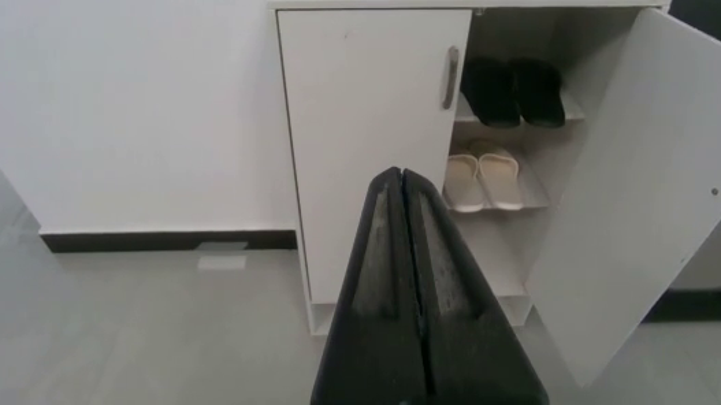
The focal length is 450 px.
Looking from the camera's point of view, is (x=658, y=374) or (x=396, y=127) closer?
(x=396, y=127)

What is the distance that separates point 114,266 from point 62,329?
221 mm

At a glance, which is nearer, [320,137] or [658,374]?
[320,137]

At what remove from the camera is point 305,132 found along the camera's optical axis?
727 mm

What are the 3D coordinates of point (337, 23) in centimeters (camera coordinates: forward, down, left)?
(61.3, -24.6, 3.2)

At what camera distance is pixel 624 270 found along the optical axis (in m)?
0.792

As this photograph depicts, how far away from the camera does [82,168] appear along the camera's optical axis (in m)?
1.164

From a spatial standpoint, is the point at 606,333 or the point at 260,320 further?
the point at 260,320

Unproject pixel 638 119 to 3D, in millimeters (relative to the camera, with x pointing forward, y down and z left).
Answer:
(708, -134, -449)

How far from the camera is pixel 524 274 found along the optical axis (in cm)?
110.9

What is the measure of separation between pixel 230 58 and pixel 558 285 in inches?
34.94

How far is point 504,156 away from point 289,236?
2.185 feet

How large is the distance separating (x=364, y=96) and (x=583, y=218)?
513 millimetres

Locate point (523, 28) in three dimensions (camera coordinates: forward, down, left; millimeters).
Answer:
(971, -384, -358)

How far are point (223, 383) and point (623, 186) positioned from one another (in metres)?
0.973

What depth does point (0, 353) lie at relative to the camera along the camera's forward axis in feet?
3.688

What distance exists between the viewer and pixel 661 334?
1.192 metres

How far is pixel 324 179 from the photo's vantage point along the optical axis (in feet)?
2.632

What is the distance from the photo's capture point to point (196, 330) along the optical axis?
1186mm

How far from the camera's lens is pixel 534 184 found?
1.054 meters

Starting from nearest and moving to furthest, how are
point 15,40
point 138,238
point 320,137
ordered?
1. point 320,137
2. point 15,40
3. point 138,238

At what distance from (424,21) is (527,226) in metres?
0.660

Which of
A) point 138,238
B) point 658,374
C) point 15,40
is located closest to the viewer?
point 15,40
